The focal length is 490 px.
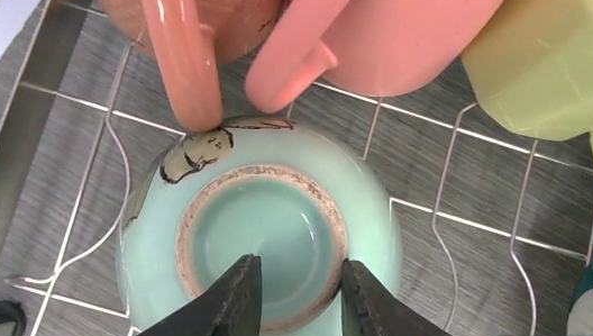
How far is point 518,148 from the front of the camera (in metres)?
0.27

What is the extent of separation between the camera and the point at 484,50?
20.5 cm

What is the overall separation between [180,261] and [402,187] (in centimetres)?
15.0

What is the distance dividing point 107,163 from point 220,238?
0.13 m

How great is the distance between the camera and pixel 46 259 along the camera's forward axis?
24.9 centimetres

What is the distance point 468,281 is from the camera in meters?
0.26

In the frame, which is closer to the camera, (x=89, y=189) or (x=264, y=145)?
(x=264, y=145)

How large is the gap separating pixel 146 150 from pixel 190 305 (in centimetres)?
17.4

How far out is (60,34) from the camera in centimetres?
21.3

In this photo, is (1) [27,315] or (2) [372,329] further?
(1) [27,315]

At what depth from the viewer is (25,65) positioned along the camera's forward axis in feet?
0.65

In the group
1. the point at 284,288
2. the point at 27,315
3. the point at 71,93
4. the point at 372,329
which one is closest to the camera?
the point at 372,329

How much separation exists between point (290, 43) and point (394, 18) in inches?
1.34

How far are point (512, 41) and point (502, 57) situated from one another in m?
0.01

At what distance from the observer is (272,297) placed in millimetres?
152

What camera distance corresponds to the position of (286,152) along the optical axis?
0.16m

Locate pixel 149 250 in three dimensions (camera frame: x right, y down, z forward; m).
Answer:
(-0.047, 0.027, 0.155)

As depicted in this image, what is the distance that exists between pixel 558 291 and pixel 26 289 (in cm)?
28.5

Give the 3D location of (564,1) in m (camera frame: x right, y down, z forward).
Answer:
(0.085, -0.053, 0.156)

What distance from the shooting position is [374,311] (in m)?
0.10

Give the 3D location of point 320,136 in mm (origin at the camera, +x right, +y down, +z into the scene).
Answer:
(8, -11, 169)

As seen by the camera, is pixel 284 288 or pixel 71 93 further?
pixel 71 93

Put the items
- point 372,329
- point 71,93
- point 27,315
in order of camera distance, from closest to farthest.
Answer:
point 372,329
point 27,315
point 71,93
